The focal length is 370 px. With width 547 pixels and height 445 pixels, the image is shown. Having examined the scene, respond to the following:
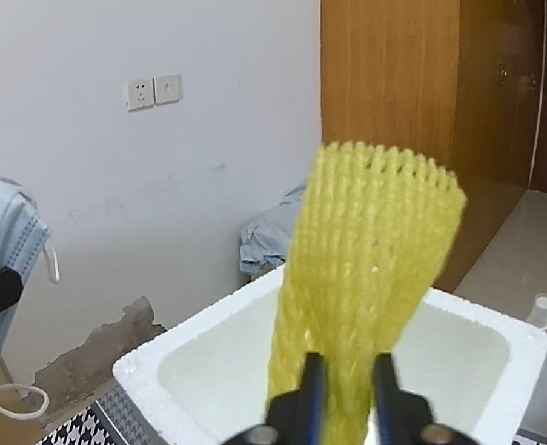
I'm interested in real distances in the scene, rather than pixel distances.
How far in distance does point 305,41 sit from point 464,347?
4.634ft

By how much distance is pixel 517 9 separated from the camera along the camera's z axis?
1.536 metres

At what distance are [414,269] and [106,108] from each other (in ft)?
3.320

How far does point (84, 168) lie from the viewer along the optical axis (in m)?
0.912

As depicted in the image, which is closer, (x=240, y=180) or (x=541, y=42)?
(x=240, y=180)

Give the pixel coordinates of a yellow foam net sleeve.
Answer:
(372, 268)

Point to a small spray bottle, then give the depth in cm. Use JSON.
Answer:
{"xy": [541, 310], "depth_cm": 23.0}

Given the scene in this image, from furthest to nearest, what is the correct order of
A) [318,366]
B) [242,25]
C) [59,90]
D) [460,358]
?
[242,25], [59,90], [460,358], [318,366]

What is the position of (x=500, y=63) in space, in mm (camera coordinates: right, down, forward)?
(1034, -814, 1433)

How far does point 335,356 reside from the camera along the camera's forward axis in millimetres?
99

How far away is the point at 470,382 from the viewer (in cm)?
18.2

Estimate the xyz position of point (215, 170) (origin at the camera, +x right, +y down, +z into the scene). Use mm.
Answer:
(-195, -174, 1232)

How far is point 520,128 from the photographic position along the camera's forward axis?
7.068 feet

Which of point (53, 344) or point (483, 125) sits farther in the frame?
point (483, 125)

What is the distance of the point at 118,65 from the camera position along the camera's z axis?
35.38 inches

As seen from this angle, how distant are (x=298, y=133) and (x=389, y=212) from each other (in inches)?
55.50

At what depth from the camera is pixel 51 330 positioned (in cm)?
90.8

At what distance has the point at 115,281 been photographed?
3.448 ft

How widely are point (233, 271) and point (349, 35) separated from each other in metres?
1.013

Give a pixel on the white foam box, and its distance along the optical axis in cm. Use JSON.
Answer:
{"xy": [148, 371], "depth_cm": 17.0}
